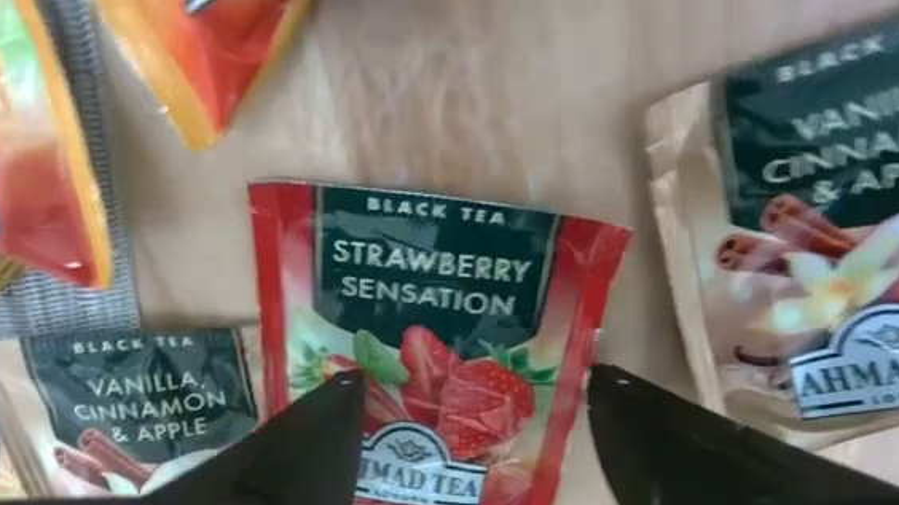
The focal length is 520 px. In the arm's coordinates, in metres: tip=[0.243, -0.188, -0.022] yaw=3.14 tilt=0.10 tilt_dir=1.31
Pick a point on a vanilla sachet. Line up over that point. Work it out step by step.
Vanilla sachet: at (126, 407)
Going straight down, the gripper lands at: (472, 379)
Error right in the image ≈ -0.069 m
Error up in the image ≈ 0.001 m
Image right, in the arm's axes = (cos(yaw), sin(yaw)) = (cos(3.14), sin(3.14)) = (-1.000, 0.002)
Image up, in the arm's axes = (-sin(yaw), cos(yaw)) = (-0.002, -1.000)
Move = error right * image right + error up * image up = -0.069 * (-1.000, 0.002) + 0.001 * (-0.002, -1.000) = (0.069, -0.001) m
Goal = tip + move = (0.243, -0.188) + (0.069, -0.001) = (0.312, -0.189) m
Distance to move = sqrt(0.069^2 + (-0.001)^2) = 0.069 m
Lined up before moving (within 0.02 m)? 0.069 >= 0.02, so no
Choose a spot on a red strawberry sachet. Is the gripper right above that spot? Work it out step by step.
Red strawberry sachet: at (437, 356)
Going straight down, the gripper lands at: (472, 379)
Error right in the image ≈ -0.008 m
Error up in the image ≈ 0.015 m
Image right, in the arm's axes = (cos(yaw), sin(yaw)) = (cos(3.14), sin(3.14)) = (-1.000, 0.002)
Image up, in the arm's axes = (-sin(yaw), cos(yaw)) = (-0.002, -1.000)
Move = error right * image right + error up * image up = -0.008 * (-1.000, 0.002) + 0.015 * (-0.002, -1.000) = (0.008, -0.015) m
Goal = tip + move = (0.243, -0.188) + (0.008, -0.015) = (0.251, -0.203) m
Distance to move = sqrt(0.008^2 + (-0.015)^2) = 0.017 m
Lined up (within 0.02 m)? 0.017 < 0.02, so yes
